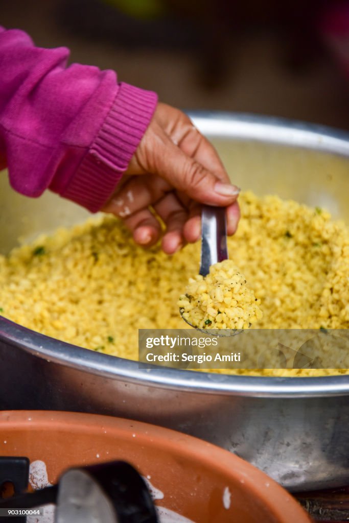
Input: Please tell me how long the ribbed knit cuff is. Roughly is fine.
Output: about 9 cm
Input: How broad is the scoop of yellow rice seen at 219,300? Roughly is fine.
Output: about 5 cm
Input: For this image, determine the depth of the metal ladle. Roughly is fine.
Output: about 60 cm
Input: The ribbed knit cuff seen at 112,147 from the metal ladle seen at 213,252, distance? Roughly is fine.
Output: about 10 cm
